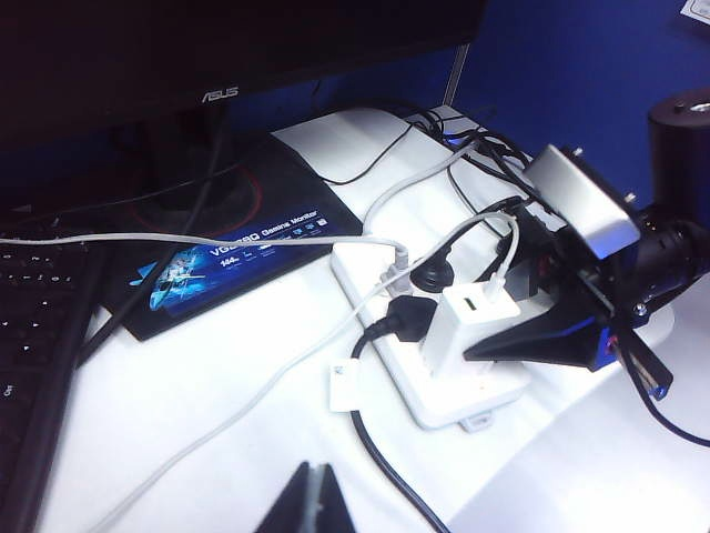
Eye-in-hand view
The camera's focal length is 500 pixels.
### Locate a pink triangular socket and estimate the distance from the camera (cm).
not found

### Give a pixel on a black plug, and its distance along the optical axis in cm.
(405,317), 38.6cm

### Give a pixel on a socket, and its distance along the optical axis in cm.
(444,389), 36.3cm

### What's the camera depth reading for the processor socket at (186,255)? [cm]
not in frame

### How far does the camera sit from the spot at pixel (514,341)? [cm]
32.8cm

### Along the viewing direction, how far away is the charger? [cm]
32.0cm

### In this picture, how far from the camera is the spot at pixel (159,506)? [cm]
31.2cm

